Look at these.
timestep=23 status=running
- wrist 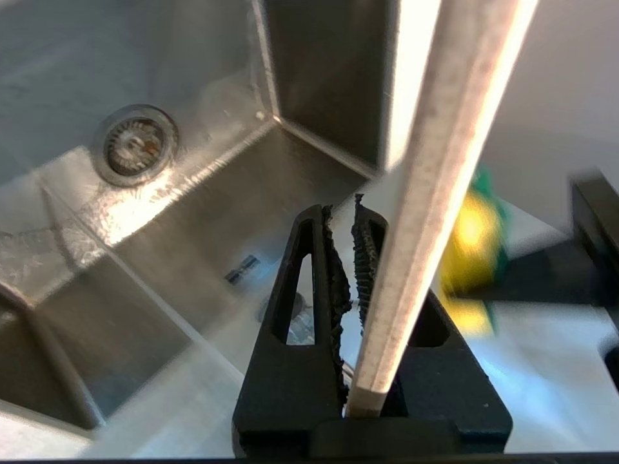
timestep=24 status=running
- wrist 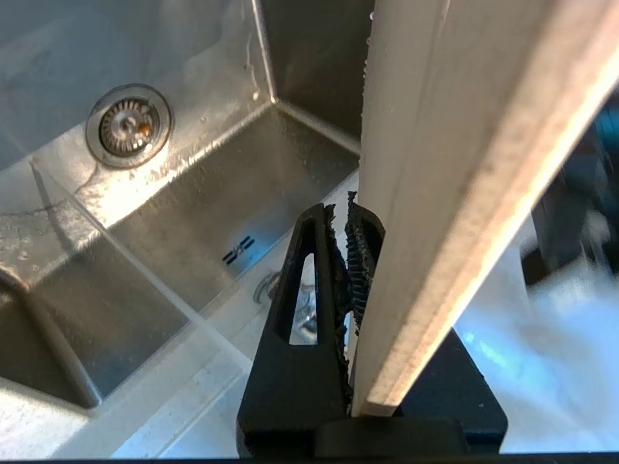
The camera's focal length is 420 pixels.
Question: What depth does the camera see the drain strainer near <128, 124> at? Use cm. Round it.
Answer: From the viewpoint of this photo, the drain strainer near <128, 124> is 53 centimetres away.

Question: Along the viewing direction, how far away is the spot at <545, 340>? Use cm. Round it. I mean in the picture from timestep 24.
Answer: By my estimate, the spot at <545, 340> is 57 centimetres from the camera.

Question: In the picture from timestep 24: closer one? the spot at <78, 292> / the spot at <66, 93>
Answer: Looking at the spot at <78, 292> and the spot at <66, 93>, the camera sits closer to the spot at <66, 93>.

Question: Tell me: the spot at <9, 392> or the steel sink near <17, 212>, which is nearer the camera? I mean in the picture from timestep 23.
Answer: In the comparison between the spot at <9, 392> and the steel sink near <17, 212>, the closer to the camera is the spot at <9, 392>.

